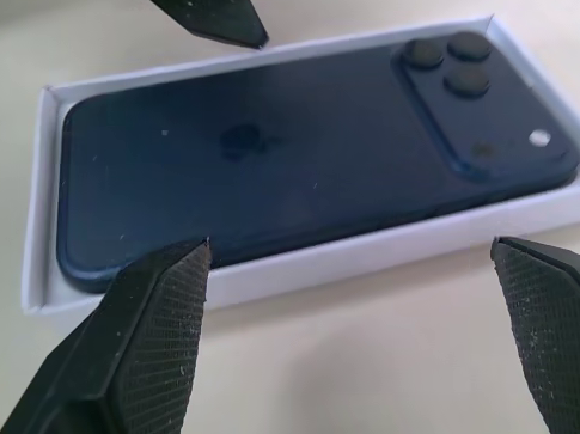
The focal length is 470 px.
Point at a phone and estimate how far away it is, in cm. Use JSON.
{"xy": [472, 140], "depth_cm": 15.9}
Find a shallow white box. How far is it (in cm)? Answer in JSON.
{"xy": [578, 202], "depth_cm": 15.3}
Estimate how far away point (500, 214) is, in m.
0.15
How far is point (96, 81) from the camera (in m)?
0.18
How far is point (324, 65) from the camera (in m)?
0.18
